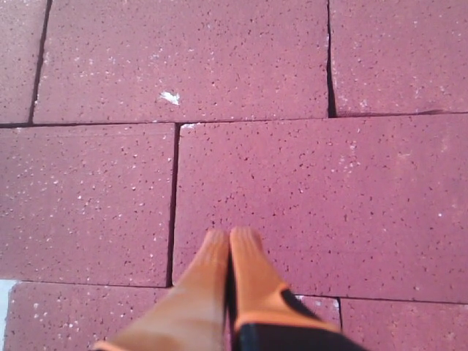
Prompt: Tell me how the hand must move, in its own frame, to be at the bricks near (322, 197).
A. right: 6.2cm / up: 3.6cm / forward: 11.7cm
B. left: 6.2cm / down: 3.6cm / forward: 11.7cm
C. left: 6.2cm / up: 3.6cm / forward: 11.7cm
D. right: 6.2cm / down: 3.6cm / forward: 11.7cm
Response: D.

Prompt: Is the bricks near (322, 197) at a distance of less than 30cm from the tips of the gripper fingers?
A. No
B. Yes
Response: B.

